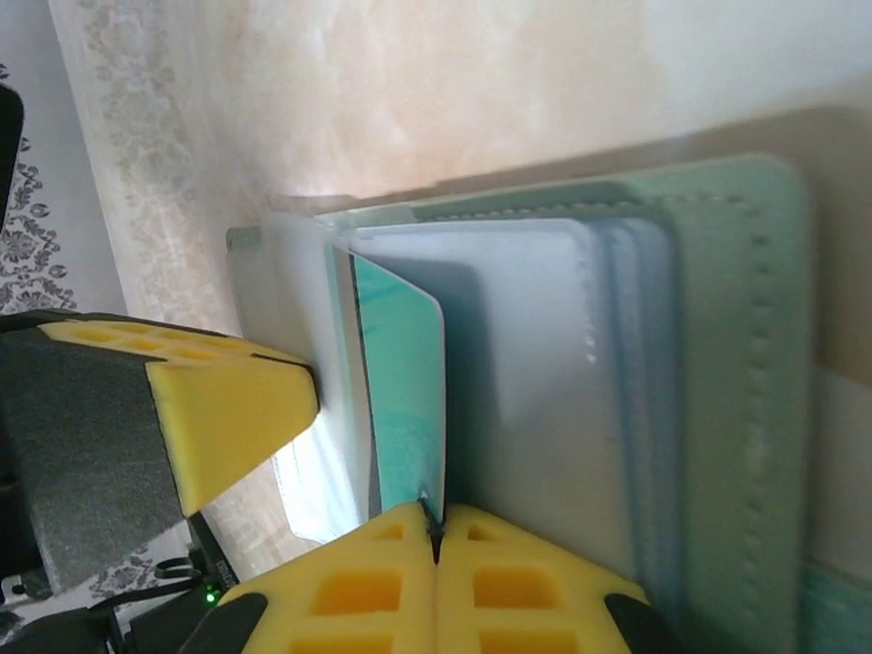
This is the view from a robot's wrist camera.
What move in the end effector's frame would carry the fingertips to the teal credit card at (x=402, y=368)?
0.007 m left, 0.024 m up and 0.017 m forward.
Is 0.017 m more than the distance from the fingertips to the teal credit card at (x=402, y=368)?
Nope.
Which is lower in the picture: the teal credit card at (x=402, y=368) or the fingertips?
The fingertips.
